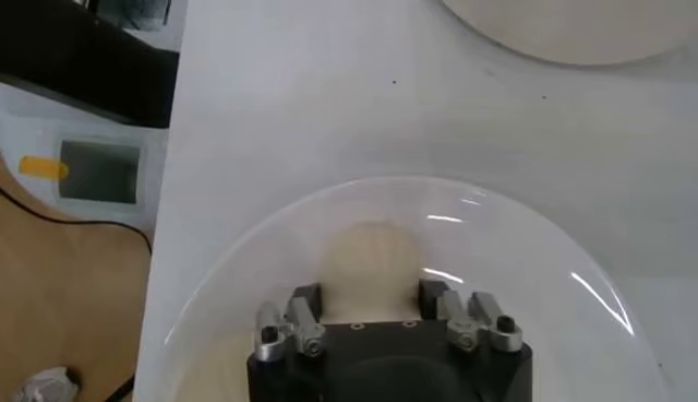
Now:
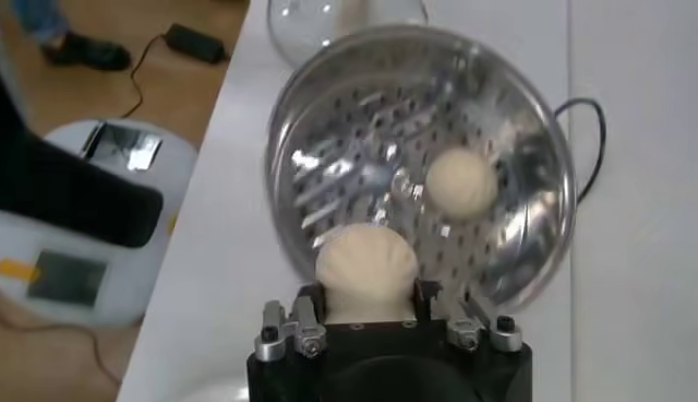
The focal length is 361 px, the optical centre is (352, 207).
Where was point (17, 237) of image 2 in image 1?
[31, 129]
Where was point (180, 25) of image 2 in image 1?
out of view
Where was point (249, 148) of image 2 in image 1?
out of view
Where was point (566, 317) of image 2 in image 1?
out of view
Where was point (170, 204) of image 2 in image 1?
hidden
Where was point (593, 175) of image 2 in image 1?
out of view
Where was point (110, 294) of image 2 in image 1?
[151, 185]
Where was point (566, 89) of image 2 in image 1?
out of view
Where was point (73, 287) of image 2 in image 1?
[108, 182]
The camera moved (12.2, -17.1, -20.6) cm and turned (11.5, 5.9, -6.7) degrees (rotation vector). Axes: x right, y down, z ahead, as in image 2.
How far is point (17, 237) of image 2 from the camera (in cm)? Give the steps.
Match in image 1: (31, 129)
Lens distortion: small
Corrected for the turn = (31, 129) rotated by (-11.5, -5.9, 6.7) degrees = (-21, 157)
Shift in y = 157 − 237 = -80 px
Pixels from centre = 157 − 207 = -50 px
Depth = (focal length × move down − pixels from centre × move ahead) ÷ shift = (361 × (-17.1) − (-50) × (-20.6)) ÷ (-80) = (-6173.1 − 1030) ÷ (-80) = -7203.1 ÷ (-80) = 90.0 cm
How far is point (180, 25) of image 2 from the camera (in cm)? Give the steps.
Match in image 1: out of view, so can't triangulate
Estimated depth ≈ 135.3 cm
